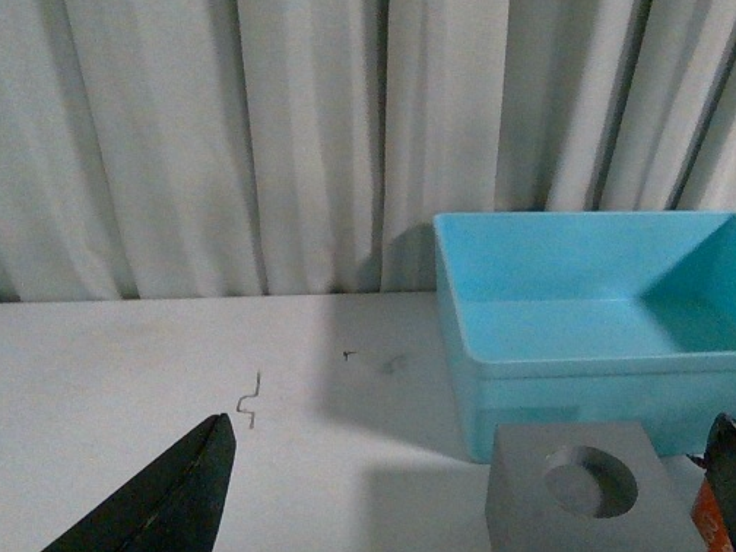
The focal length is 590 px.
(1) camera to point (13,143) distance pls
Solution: 545 millimetres
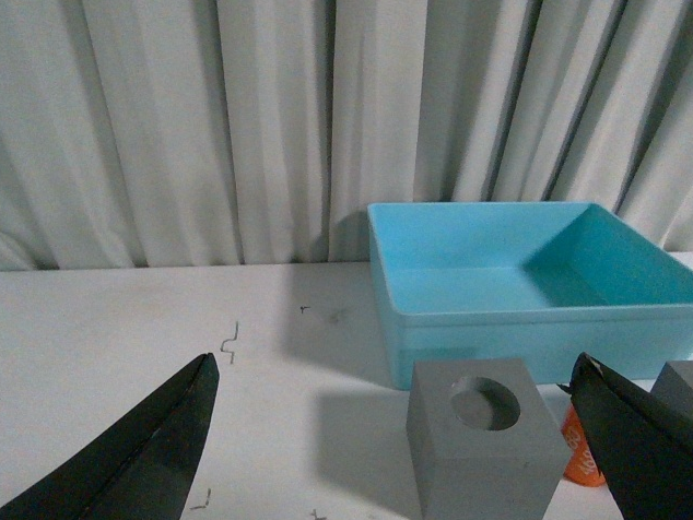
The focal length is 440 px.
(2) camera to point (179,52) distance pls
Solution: 482 millimetres
